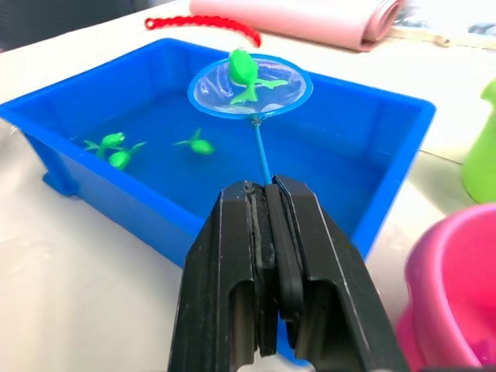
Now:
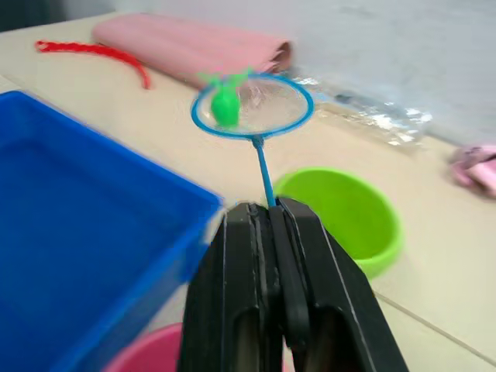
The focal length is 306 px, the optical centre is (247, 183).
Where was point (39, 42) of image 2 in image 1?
[148, 19]
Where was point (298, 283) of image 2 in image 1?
on the gripper
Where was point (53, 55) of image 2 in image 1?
[159, 31]
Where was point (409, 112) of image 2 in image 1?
out of view
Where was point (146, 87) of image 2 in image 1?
[257, 46]
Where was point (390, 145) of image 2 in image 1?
out of view
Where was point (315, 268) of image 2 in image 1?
on the gripper
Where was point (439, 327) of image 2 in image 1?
out of view
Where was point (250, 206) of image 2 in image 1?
on the gripper
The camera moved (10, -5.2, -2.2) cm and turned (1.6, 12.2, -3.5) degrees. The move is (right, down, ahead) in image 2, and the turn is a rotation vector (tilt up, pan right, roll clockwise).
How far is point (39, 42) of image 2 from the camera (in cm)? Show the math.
Match in image 1: (148, 19)
Lens distortion: small
Without the rotation = (148, 19) rotated by (-1.6, -12.2, 3.5) degrees = (83, 7)
Parallax in x = 83 − 39 = 44 px
Pixels from centre = 83 − 247 = -164 px
Depth = (focal length × move right − pixels from centre × move ahead) ÷ parallax = (306 × 10 − (-164) × (-2.2)) ÷ 44 = (3060 − 360.8) ÷ 44 = 2699.2 ÷ 44 = 61.3 cm
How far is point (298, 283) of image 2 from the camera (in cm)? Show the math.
Match in image 1: it moves with the camera, so can't triangulate
Estimated depth ≈ 6.1 cm
